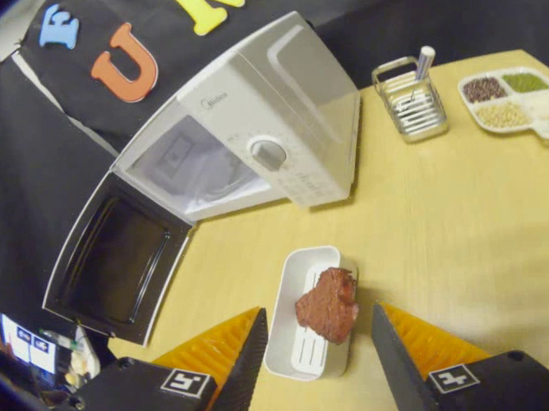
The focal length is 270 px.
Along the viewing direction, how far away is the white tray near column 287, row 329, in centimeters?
26.1 cm
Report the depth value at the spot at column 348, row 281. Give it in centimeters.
18.1 cm
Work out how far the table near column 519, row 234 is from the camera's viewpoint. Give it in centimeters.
16.4 cm
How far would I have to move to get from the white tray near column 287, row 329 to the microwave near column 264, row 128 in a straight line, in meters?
0.242 m
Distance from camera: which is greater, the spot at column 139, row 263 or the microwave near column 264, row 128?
the spot at column 139, row 263
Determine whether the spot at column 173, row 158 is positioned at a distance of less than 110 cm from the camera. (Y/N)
Y
